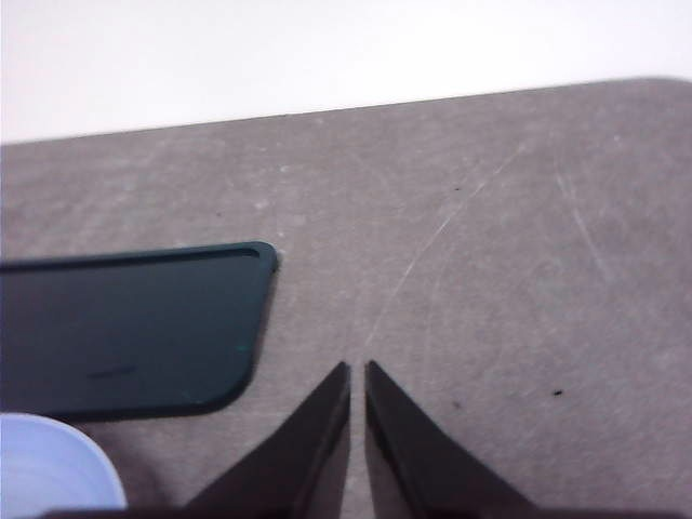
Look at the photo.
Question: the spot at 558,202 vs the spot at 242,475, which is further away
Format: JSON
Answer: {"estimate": "spot at 558,202"}

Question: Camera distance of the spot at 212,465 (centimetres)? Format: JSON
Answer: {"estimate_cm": 24.2}

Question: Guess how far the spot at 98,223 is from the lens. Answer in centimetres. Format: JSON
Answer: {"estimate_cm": 47.0}

